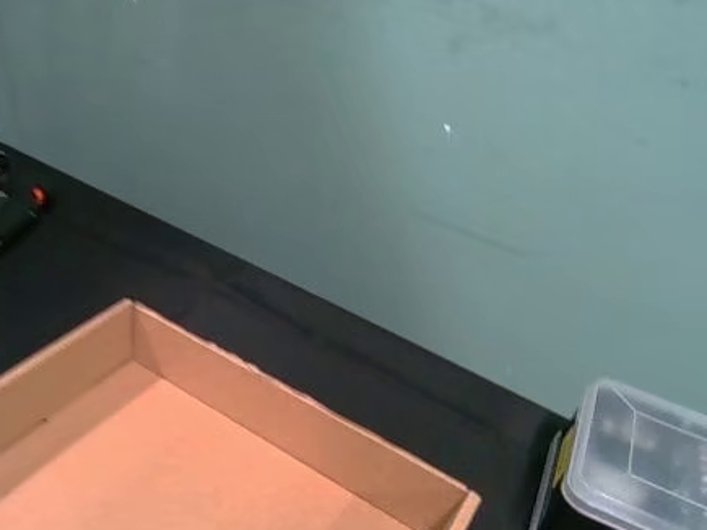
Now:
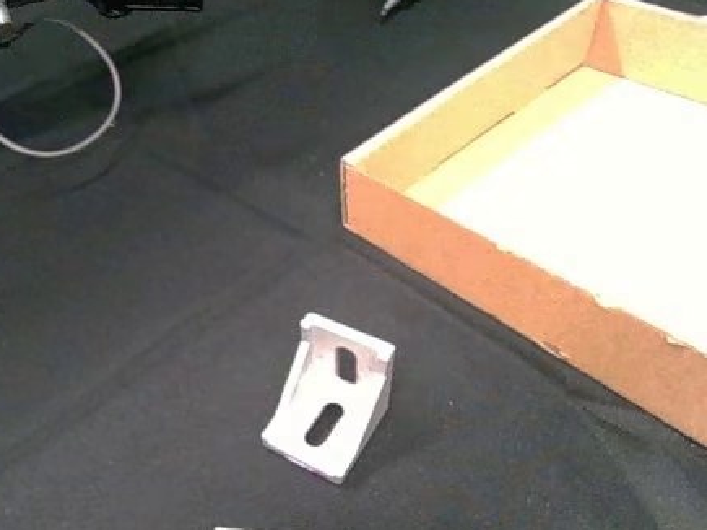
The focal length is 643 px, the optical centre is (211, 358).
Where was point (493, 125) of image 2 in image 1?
[16, 437]
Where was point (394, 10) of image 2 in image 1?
out of view
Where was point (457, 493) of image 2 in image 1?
out of view
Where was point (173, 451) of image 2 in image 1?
out of view
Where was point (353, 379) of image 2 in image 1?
out of view
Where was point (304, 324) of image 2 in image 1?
out of view
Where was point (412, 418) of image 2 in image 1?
out of view
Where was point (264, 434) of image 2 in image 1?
out of view
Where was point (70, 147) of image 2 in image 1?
out of view
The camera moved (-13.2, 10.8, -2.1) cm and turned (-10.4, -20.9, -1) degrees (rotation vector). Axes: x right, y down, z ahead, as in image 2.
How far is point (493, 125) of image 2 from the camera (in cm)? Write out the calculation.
In image 1: (16, 437)
Lens distortion: small
With the camera's turn undone = (16, 437) rotated by (10.4, 20.9, 1) degrees = (257, 317)
Shift in x = 257 − 493 = -236 px
Pixels from centre = 257 − 211 = 46 px
Depth = (focal length × move right − pixels from centre × move ahead) / shift = (643 × (-13.2) − 46 × (-2.1)) / (-236) = (-8487.6 − (-96.6)) / (-236) = -8391 / (-236) = 35.6 cm
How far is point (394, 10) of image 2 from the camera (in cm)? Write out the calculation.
In image 1: out of view, so can't triangulate
Depth by eye ≈ 45.1 cm
